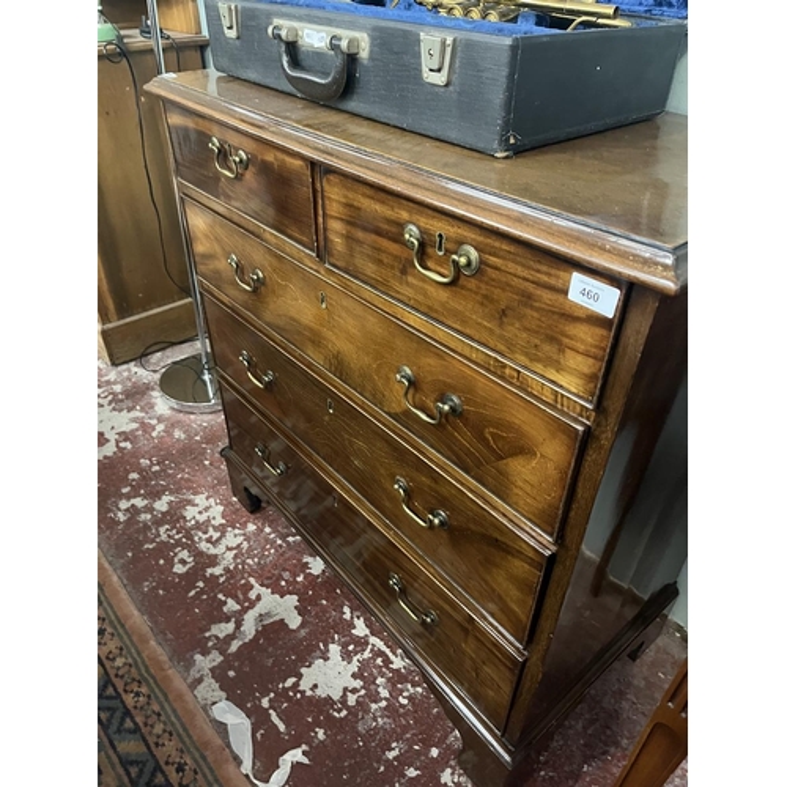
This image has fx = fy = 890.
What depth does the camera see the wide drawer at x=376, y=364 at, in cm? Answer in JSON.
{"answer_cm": 115.4}
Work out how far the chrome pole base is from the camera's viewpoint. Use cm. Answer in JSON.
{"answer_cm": 227.3}
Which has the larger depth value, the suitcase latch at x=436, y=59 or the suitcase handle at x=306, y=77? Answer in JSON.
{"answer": "suitcase handle"}
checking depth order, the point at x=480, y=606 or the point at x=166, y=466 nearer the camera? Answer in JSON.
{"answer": "point at x=480, y=606"}
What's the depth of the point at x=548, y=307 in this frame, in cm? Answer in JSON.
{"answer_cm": 89.6}
